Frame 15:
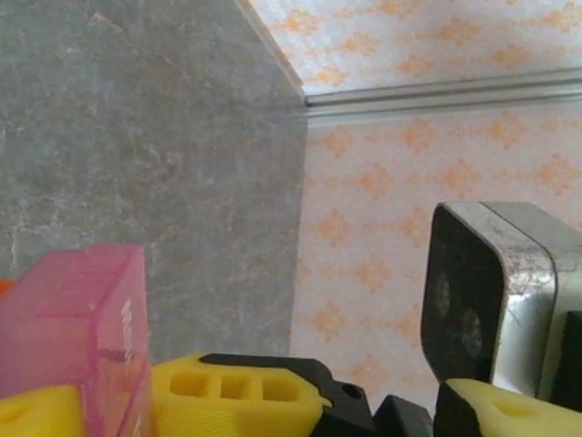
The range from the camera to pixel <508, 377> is 10.8 cm.
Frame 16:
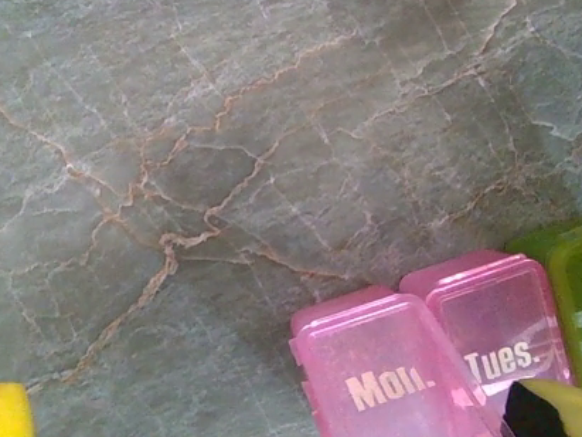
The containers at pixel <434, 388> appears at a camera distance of 11.4 cm.
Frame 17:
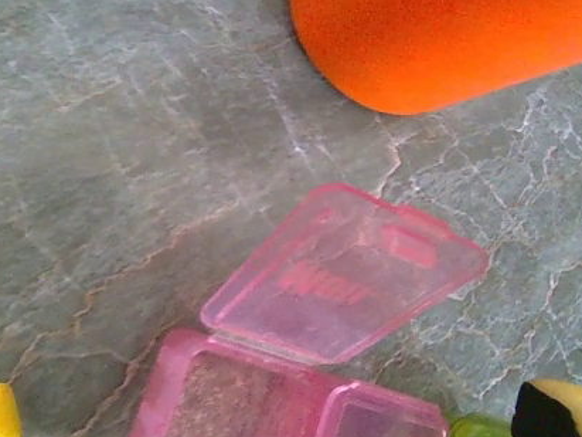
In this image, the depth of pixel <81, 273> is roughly 10.5 cm.
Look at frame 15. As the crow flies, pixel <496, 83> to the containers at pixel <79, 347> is 82.1 cm.
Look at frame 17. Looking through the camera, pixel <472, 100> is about 14.4 cm away.
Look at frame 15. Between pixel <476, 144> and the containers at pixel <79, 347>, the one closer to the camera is the containers at pixel <79, 347>.
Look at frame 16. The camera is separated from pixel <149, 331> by 13.4 cm.
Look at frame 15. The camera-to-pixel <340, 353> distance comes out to 80.5 cm.
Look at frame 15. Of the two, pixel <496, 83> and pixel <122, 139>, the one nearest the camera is pixel <122, 139>.
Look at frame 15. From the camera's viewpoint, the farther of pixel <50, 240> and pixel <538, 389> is pixel <50, 240>.
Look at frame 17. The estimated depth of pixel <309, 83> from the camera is 12.5 cm.
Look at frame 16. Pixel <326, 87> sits 13.6 cm from the camera.
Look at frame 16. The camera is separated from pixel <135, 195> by 13.1 cm.
